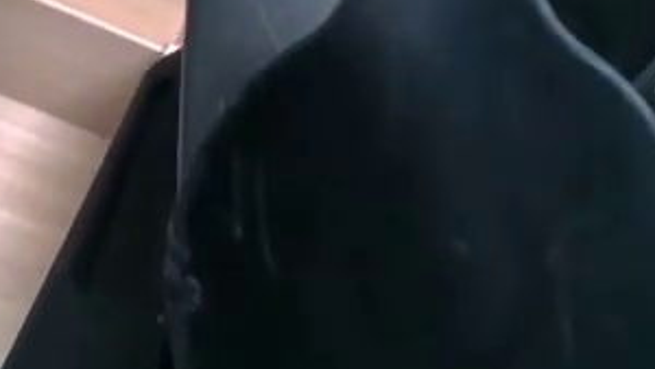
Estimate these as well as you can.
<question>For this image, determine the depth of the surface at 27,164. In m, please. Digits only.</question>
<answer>0.774</answer>
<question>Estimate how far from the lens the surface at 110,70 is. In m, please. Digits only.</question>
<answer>0.817</answer>
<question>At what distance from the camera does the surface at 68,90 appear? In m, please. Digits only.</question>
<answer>0.829</answer>
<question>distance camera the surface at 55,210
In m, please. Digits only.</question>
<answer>0.743</answer>
